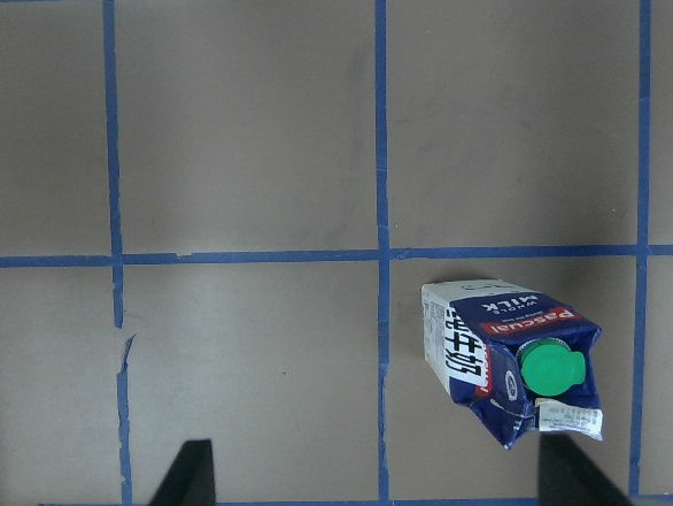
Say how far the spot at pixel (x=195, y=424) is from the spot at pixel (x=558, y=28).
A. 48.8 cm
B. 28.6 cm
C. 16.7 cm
A.
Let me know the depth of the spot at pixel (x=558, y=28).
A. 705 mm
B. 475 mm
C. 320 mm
B.
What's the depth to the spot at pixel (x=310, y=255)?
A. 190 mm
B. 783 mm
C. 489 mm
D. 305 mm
C.
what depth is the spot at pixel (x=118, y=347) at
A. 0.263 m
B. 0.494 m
B.
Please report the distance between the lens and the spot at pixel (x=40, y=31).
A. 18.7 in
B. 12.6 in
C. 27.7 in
A.
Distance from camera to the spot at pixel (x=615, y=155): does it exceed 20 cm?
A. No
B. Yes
B.
